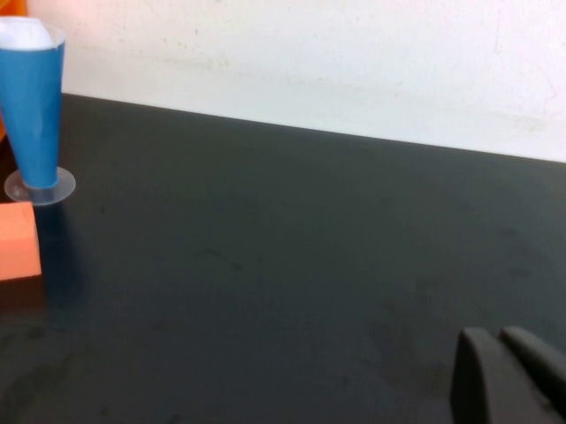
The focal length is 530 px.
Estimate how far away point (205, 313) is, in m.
0.380
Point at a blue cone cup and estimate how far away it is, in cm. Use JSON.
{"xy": [30, 61], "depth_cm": 35.6}
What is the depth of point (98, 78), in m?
0.559
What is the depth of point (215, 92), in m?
0.573
